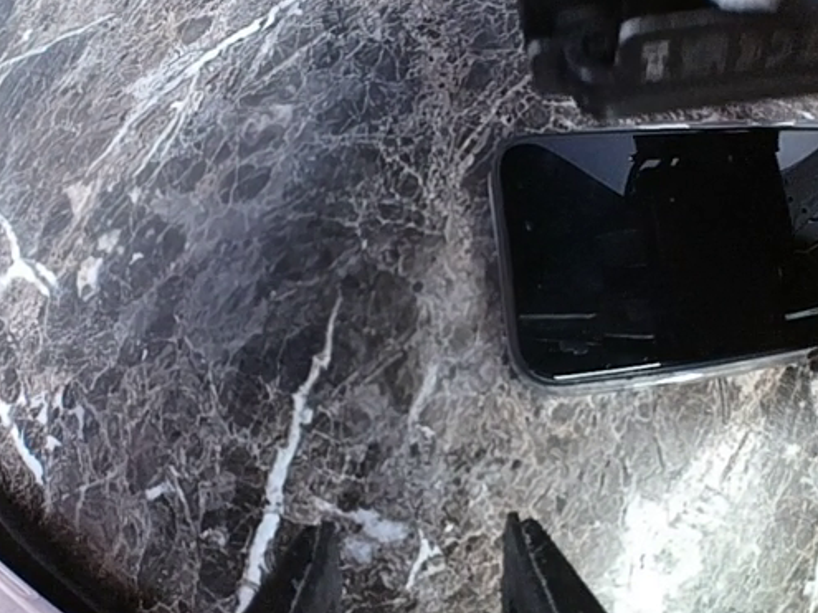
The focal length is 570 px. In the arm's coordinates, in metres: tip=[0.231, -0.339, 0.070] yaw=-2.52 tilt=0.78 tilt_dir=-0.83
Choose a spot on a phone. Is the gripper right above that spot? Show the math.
Phone: at (670, 253)
Spot straight below the gripper: (444, 512)
Gap right in the image ~ 0.068 m
Gap up in the image ~ 0.068 m
Image right, in the arm's axes = (cos(yaw), sin(yaw)) = (cos(-2.52), sin(-2.52)) = (-0.813, -0.582)
Image up, in the arm's axes = (-sin(yaw), cos(yaw)) = (0.582, -0.813)
Move = gap right * image right + gap up * image up = 0.068 * (-0.813, -0.582) + 0.068 * (0.582, -0.813) = (-0.016, -0.095) m
Target = tip + move = (0.231, -0.339) + (-0.016, -0.095) = (0.215, -0.434) m
Length of the move = sqrt((-0.016)**2 + (-0.095)**2) = 0.096 m
Lined up (within 0.02 m)? 0.096 >= 0.02, so no
